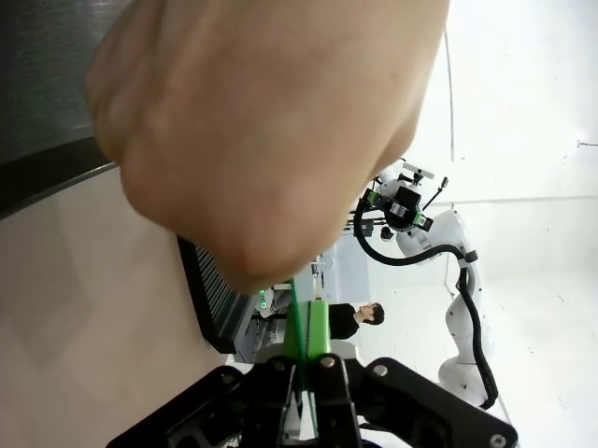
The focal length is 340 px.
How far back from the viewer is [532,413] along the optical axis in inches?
97.78

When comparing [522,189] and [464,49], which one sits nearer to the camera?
[464,49]

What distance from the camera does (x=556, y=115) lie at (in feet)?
12.14

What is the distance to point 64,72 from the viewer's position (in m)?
0.21

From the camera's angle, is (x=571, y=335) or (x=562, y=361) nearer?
(x=562, y=361)

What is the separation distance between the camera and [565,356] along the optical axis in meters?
3.00

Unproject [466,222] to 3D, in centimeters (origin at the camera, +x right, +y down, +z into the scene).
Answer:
(240.6, -9.5, 445.8)

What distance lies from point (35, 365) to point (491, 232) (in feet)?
17.31

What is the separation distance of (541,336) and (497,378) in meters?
1.05

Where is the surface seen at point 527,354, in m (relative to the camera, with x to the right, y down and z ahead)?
(2.750, 1.506, 3.229)

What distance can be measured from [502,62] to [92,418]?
5003mm

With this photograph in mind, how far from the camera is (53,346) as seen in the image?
0.653 ft

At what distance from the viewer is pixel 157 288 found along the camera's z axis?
368mm

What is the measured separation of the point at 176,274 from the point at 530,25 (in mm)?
5246

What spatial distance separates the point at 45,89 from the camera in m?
0.19

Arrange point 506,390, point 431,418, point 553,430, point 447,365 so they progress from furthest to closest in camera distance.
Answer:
point 506,390 → point 553,430 → point 447,365 → point 431,418

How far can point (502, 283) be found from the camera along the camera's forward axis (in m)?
4.63

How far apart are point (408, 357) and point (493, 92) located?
3589 mm

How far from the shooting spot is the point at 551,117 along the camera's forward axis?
3.72 metres

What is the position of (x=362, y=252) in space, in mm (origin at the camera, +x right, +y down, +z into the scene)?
(480, 177, 2543)

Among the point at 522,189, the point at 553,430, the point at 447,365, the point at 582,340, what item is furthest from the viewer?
the point at 522,189

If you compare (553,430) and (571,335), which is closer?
(553,430)

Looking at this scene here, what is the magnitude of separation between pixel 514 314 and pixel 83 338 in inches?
196.39
